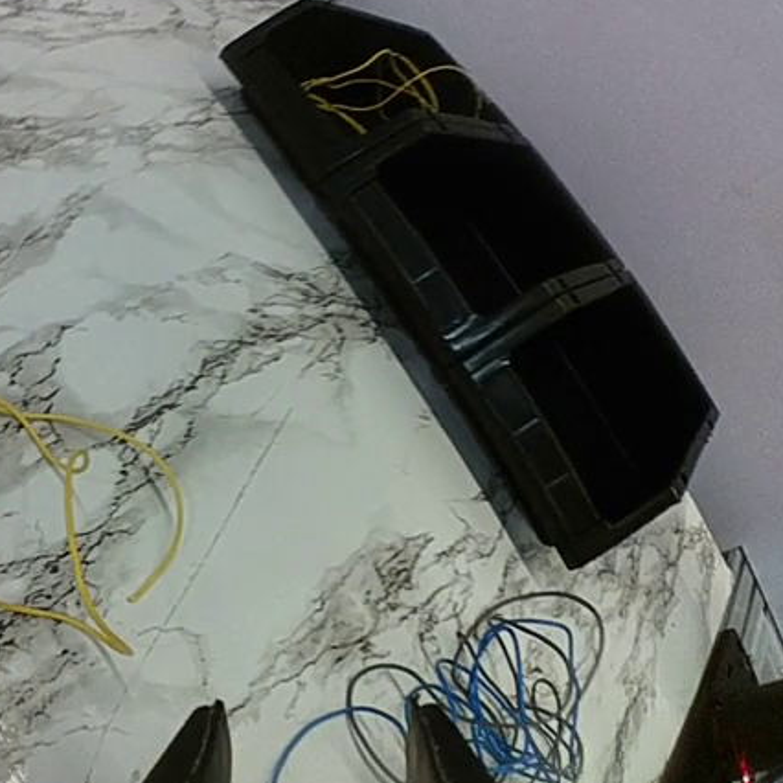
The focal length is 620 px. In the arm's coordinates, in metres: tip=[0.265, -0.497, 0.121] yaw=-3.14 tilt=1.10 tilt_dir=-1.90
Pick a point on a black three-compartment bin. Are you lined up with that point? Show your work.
Black three-compartment bin: at (592, 454)
Where the gripper would land if it went straight down: (133, 742)
Gap right in the picture ≈ 0.285 m
Gap up in the picture ≈ 0.179 m
Picture right, in the arm's axes = (cos(yaw), sin(yaw)) = (cos(-3.14), sin(-3.14)) = (-1.000, -0.002)
Picture up, in the arm's axes = (-sin(yaw), cos(yaw)) = (0.002, -1.000)
Move = gap right × picture right + gap up × picture up = 0.285 × (-1.000, -0.002) + 0.179 × (0.002, -1.000) = (-0.285, -0.180) m
Target = tip + move = (0.265, -0.497) + (-0.285, -0.180) = (-0.020, -0.677) m
Distance to move = √((-0.285)² + (-0.180)²) = 0.337 m
Lined up (within 0.02 m)? 0.337 ≥ 0.02, so no
